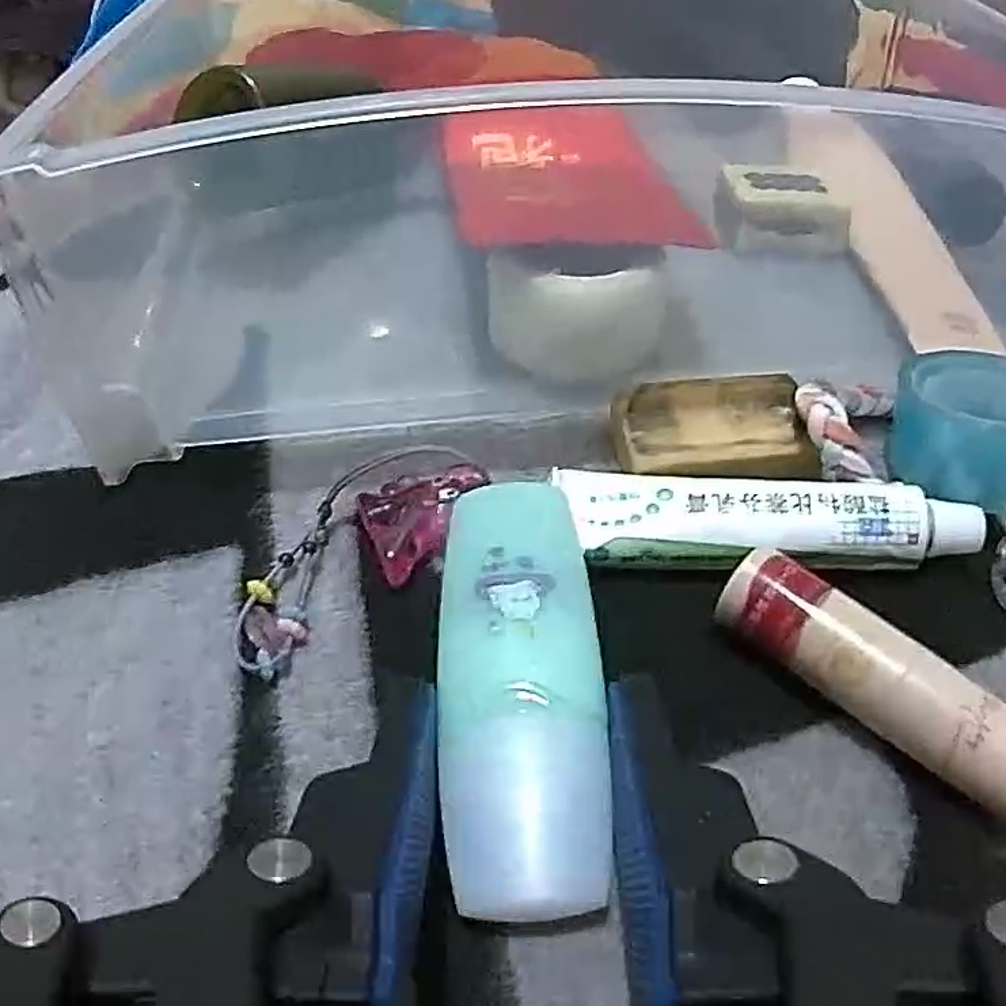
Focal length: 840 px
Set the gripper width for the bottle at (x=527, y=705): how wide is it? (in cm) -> 2.4 cm
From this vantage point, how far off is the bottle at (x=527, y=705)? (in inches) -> 4.4 in
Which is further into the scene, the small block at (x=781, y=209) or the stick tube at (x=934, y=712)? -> The small block
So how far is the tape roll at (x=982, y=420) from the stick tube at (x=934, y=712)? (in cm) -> 6.0 cm
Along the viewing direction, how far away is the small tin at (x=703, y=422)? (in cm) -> 16.0 cm
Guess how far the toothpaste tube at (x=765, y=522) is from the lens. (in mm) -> 140 mm
